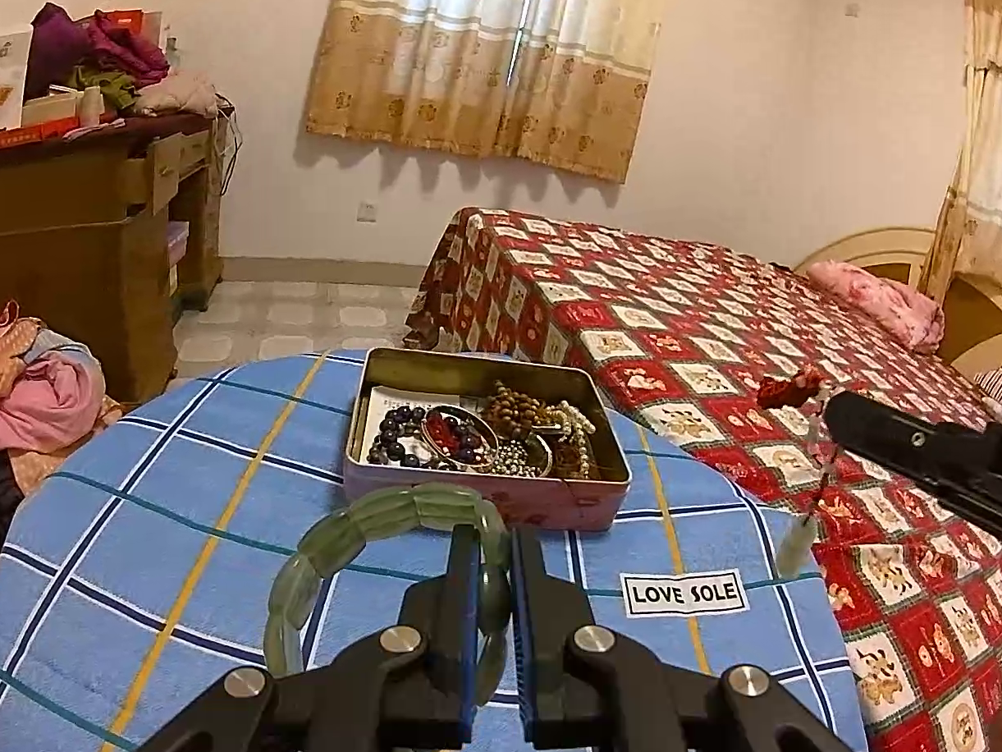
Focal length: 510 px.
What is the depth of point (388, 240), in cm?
220.3
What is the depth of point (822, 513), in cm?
41.4
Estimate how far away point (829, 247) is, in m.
2.04
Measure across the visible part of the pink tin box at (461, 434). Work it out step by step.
True size: about 21.6 cm
Edges: (351, 420), (625, 457)
Apparent size = sqrt((625 - 351)^2 + (457 - 420)^2) = 276 px
